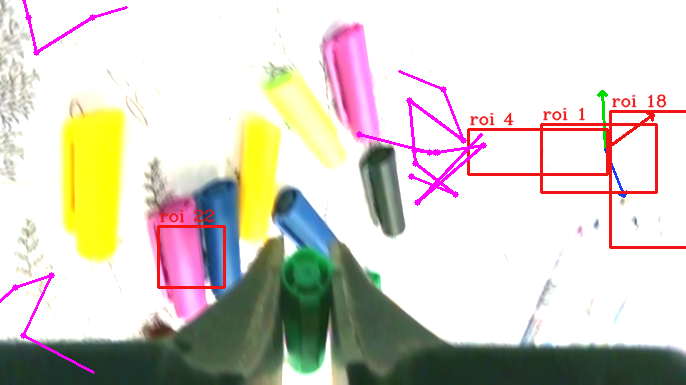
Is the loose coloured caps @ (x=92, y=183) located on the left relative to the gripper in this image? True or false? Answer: True.
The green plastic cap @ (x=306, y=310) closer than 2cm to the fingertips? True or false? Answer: False.
